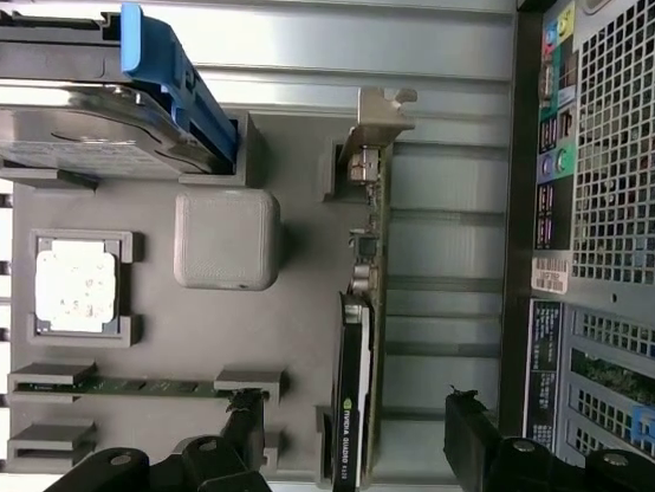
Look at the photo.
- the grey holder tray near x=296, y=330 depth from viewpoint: 27.0 centimeters.
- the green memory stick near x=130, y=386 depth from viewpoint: 25.4 centimeters.
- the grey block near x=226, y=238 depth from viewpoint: 13.0 centimeters.
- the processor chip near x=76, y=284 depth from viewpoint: 25.2 centimeters.
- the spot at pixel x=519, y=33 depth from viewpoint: 26.2 centimeters.
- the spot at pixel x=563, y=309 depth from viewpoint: 26.1 centimeters.
